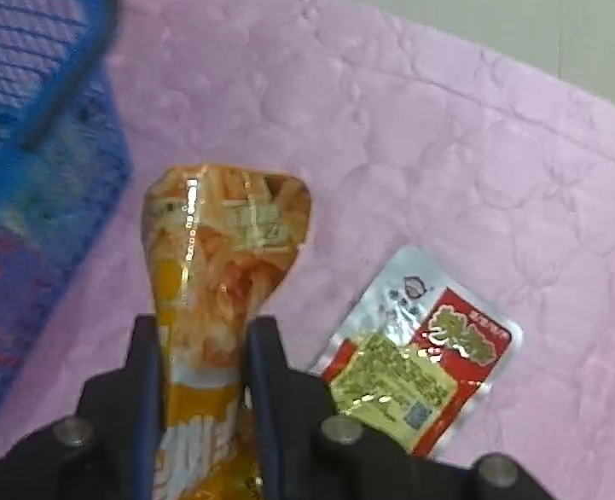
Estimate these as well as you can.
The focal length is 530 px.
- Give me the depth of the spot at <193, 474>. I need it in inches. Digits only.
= 3.9
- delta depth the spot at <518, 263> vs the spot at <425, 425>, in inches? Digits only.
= 1.6
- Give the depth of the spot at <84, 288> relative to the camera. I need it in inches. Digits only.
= 10.3
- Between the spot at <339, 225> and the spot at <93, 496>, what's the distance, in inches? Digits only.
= 8.9
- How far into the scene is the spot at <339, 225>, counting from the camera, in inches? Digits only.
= 11.1
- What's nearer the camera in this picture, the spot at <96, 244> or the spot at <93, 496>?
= spot at <93, 496>
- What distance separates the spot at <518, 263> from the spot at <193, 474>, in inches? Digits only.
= 9.0
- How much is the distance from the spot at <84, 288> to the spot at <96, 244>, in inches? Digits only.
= 1.0
